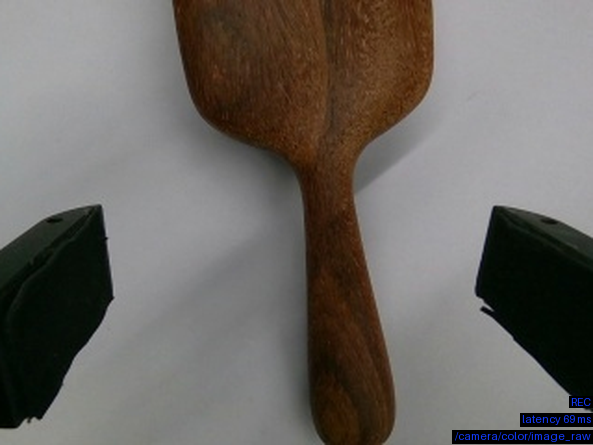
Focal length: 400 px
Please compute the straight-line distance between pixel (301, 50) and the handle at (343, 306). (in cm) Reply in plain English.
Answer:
Pixel (301, 50) and the handle at (343, 306) sit about 8.2 cm from each other.
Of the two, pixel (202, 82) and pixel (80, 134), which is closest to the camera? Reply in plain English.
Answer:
From the camera's viewpoint, the closer of pixel (202, 82) and pixel (80, 134) is pixel (202, 82).
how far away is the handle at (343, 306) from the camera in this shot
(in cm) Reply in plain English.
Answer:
The handle at (343, 306) lies at roughly 13.5 cm from the camera.
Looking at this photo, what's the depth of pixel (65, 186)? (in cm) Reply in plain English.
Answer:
Pixel (65, 186) lies at roughly 15.0 cm from the camera.
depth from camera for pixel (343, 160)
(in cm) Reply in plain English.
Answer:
Along the camera's viewing axis, pixel (343, 160) is 13.1 cm out.
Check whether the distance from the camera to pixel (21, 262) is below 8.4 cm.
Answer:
Yes
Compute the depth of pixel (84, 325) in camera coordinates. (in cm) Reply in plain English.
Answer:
The distance from the camera to pixel (84, 325) comes out to 7.9 cm.
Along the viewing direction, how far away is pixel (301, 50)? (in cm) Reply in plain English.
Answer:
The z-distance from the camera to pixel (301, 50) is 12.2 cm.
